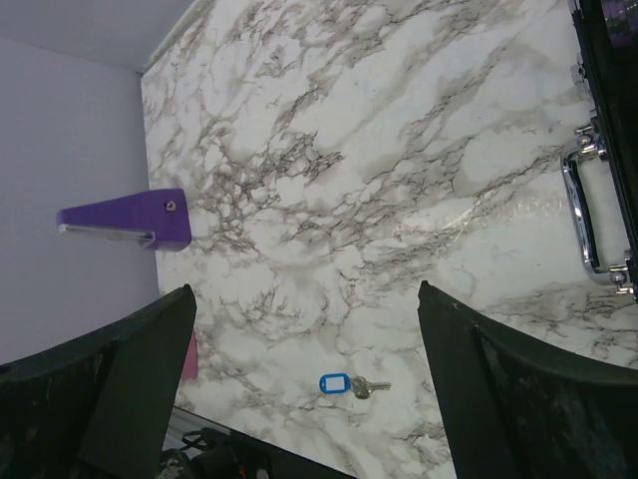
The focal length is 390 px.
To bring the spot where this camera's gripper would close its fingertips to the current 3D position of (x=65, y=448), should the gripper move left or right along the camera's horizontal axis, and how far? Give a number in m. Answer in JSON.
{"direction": "left", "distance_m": 0.043}

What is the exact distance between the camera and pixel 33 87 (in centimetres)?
74.4

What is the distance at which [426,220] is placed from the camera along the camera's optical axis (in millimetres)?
384

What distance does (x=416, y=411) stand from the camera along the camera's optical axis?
0.40 meters

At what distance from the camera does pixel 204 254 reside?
0.69m

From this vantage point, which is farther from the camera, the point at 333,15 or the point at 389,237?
the point at 333,15

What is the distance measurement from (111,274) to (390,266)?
2.117 feet

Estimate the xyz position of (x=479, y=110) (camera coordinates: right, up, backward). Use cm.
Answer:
(13.9, 11.5, -34.1)

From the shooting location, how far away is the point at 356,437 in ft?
1.50

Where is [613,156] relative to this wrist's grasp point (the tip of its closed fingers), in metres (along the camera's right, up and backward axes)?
(0.192, 0.074, -0.098)

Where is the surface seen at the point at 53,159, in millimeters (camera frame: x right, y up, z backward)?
(-524, 161, -755)

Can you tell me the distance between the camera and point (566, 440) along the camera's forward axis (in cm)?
6.0

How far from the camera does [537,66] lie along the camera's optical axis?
308 mm

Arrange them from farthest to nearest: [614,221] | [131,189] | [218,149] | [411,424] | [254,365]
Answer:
[131,189] > [218,149] > [254,365] > [411,424] > [614,221]

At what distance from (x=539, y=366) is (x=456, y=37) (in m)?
0.36

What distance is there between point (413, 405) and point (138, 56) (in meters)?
0.85

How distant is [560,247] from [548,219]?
0.02 meters

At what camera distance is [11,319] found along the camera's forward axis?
0.69 meters

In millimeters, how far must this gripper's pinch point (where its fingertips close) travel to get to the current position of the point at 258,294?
444

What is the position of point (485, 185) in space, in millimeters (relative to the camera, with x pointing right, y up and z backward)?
(144, 49, -341)

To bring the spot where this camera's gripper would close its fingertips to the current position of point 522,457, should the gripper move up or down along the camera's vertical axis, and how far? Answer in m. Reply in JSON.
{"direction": "down", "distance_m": 0.021}

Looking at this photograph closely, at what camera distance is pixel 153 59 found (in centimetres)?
80.9

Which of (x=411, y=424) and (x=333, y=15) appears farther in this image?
(x=333, y=15)

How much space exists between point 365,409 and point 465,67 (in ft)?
1.22

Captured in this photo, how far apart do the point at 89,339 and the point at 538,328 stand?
32.6 centimetres

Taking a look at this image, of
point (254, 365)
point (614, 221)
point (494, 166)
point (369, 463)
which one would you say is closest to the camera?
point (614, 221)

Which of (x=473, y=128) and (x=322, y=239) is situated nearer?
(x=473, y=128)
